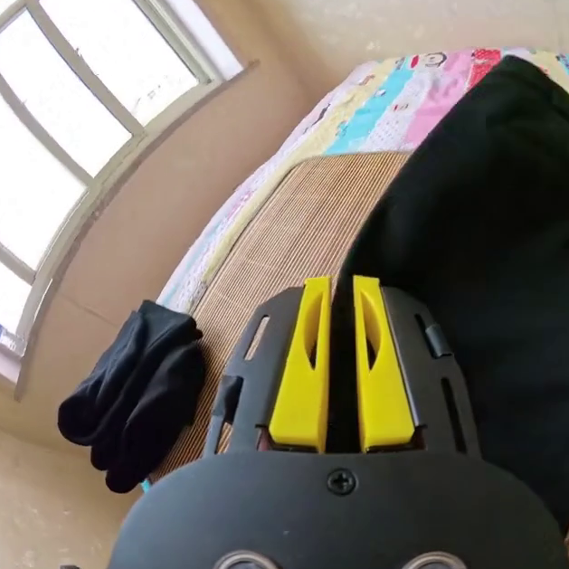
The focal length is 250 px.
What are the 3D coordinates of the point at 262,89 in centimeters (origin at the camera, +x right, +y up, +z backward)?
(-14.3, 87.0, -96.2)

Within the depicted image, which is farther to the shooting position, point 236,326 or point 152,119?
point 152,119

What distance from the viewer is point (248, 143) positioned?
1010mm

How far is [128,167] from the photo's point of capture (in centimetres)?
79.7

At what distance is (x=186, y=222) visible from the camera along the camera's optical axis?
961mm

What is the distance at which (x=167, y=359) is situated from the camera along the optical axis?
1.104ft

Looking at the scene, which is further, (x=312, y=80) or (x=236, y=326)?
(x=312, y=80)

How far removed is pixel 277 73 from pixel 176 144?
1.910 ft

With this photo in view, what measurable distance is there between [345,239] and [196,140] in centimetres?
86.4

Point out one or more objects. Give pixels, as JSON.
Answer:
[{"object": "window", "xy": [33, 134]}, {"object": "pants", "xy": [514, 251]}]

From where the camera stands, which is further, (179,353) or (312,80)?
(312,80)

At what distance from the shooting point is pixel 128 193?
0.82m

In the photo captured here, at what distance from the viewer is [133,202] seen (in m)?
0.84

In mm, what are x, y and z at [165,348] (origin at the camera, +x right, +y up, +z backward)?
(-173, -89, -346)

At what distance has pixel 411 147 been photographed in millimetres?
376

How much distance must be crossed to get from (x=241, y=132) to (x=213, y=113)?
0.491 feet

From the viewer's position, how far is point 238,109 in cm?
94.2

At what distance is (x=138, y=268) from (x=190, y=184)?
1.208 feet
